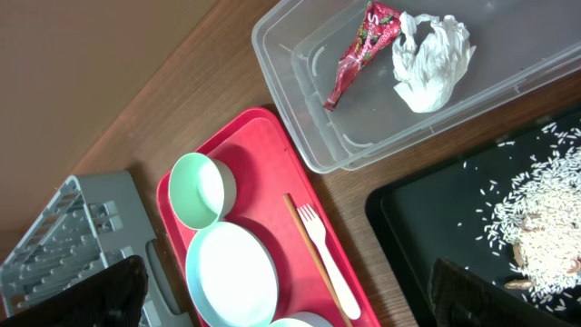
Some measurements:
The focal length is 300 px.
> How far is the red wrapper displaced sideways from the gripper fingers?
Approximately 10.5 cm to the right.
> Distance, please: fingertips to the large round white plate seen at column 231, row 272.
roughly 41.9 cm
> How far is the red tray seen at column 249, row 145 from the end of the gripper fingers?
The gap is 37.3 cm.
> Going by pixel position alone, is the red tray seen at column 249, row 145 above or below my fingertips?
The red tray seen at column 249, row 145 appears above the fingertips in the image.
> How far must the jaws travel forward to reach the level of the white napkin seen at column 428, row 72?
Close to 23.9 cm.
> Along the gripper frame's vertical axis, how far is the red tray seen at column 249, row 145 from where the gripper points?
Move 9.5 cm down.
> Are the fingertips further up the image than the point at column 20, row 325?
Yes.
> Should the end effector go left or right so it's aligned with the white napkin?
Right for the white napkin.
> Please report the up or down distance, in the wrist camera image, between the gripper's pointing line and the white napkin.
Offset is 3.1 cm up.
